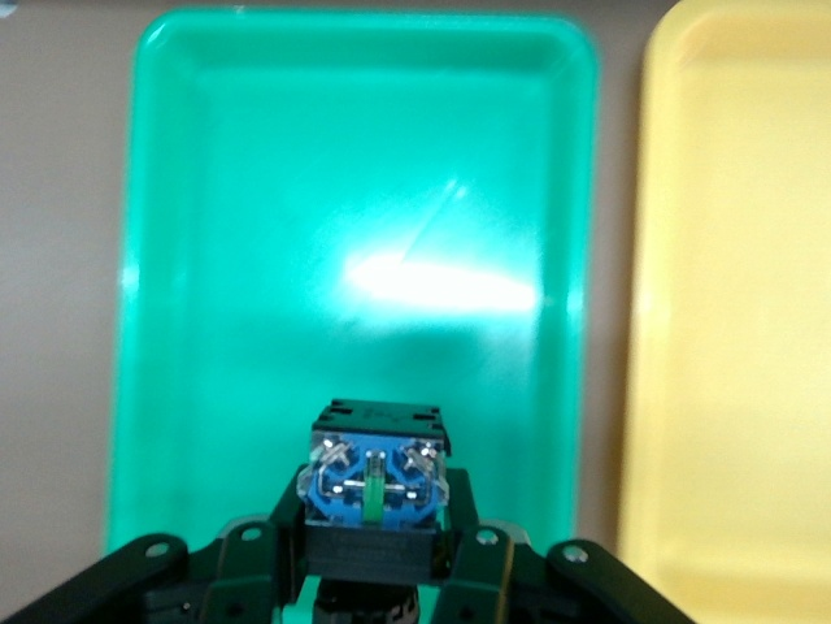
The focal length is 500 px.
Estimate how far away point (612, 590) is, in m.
0.096
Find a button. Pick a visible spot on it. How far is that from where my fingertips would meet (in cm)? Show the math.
Where the fingertips would meet: at (385, 497), depth ~ 16.4 cm
Button: at (375, 499), depth ~ 12.5 cm
Forward = object depth - fingertip depth = 12.5 - 16.4 = -3.9 cm
Right of the fingertips ~ 0.0 cm
Down from the fingertips ~ -1.4 cm
Total distance = sqrt(forward**2 + right**2 + down**2) = sqrt((-3.9)**2 + 0.0**2 + (-1.4)**2) = 4.1 cm
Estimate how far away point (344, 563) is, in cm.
12.3
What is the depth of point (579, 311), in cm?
26.1
